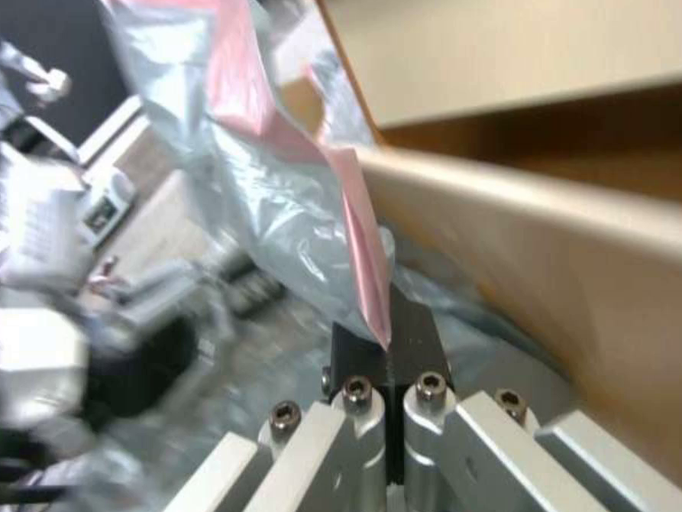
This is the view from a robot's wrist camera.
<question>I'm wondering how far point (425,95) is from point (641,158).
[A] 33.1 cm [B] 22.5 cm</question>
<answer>A</answer>
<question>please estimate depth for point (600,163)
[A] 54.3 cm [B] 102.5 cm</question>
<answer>A</answer>
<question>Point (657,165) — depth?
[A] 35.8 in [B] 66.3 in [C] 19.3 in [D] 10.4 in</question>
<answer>C</answer>
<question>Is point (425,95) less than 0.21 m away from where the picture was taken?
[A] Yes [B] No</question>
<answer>B</answer>
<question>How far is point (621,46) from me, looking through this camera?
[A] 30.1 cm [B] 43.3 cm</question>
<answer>A</answer>
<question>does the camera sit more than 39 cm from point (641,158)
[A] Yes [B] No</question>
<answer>A</answer>
